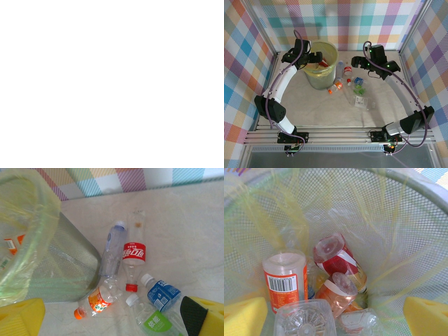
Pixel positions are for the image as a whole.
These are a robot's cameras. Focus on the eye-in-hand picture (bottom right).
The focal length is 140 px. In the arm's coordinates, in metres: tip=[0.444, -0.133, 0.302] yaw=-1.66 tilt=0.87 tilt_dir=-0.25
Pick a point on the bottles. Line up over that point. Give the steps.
Bottles: pixel (336, 260)
Where the gripper would land: (322, 307)
Gap right in the picture ≈ 0.027 m
Gap up in the picture ≈ 0.077 m
Picture right, in the arm's axes = (cos(yaw), sin(yaw)) = (cos(-1.66), sin(-1.66)) = (-0.089, -0.996)
Picture up, in the arm's axes = (-sin(yaw), cos(yaw)) = (0.996, -0.089)
Move = gap right * picture right + gap up * picture up = 0.027 * (-0.089, -0.996) + 0.077 * (0.996, -0.089) = (0.074, -0.034) m
New position = tip + move = (0.444, -0.133) + (0.074, -0.034) = (0.518, -0.167) m
Length of the move = sqrt(0.074^2 + (-0.034)^2) = 0.081 m
Lined up already (within 0.02 m)? 0.081 >= 0.02, so no
